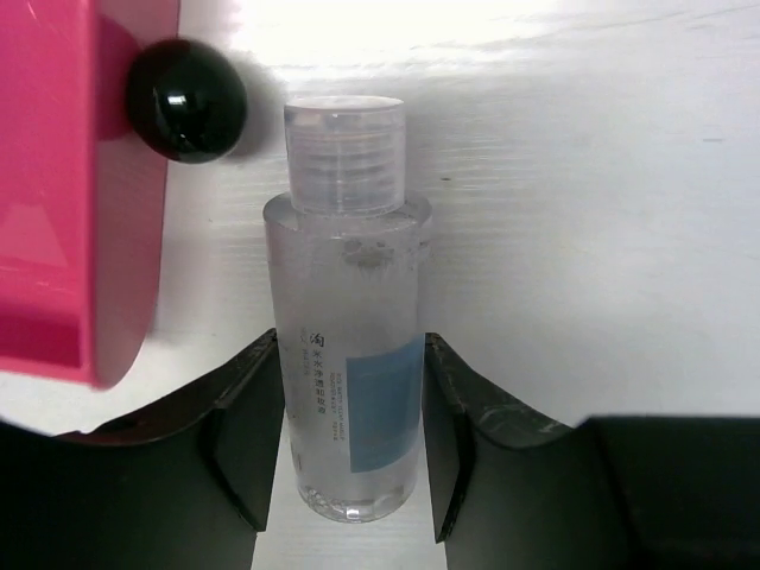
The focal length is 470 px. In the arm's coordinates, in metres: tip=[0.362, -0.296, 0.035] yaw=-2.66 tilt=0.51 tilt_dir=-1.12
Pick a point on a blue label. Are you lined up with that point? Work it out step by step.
Blue label: pixel (384, 385)
Spot straight below the gripper: (354, 342)
Offset right in the picture ≈ 0.009 m
Offset up in the picture ≈ -0.002 m
Picture right, in the arm's axes = (cos(yaw), sin(yaw)) = (cos(-2.66), sin(-2.66)) = (-0.886, -0.463)
Picture up, in the arm's axes = (-sin(yaw), cos(yaw)) = (0.463, -0.886)
Move = offset right × picture right + offset up × picture up = 0.009 × (-0.886, -0.463) + (-0.002) × (0.463, -0.886) = (-0.009, -0.002) m
New position = tip + move = (0.362, -0.296) + (-0.009, -0.002) = (0.353, -0.298) m
Distance to move = √((-0.009)² + (-0.002)²) = 0.009 m
Lined up (within 0.02 m)? 0.009 < 0.02, so yes
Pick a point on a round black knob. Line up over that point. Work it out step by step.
Round black knob: pixel (185, 94)
Spot straight below the gripper: (354, 342)
Offset right in the picture ≈ -0.036 m
Offset up in the picture ≈ 0.073 m
Picture right, in the arm's axes = (cos(yaw), sin(yaw)) = (cos(-2.66), sin(-2.66)) = (-0.886, -0.463)
Picture up, in the arm's axes = (-sin(yaw), cos(yaw)) = (0.463, -0.886)
Move = offset right × picture right + offset up × picture up = -0.036 × (-0.886, -0.463) + 0.073 × (0.463, -0.886) = (0.066, -0.048) m
New position = tip + move = (0.362, -0.296) + (0.066, -0.048) = (0.428, -0.344) m
Distance to move = √(0.066² + (-0.048)²) = 0.082 m
Lined up before the move (within 0.02 m)? 0.082 ≥ 0.02, so no
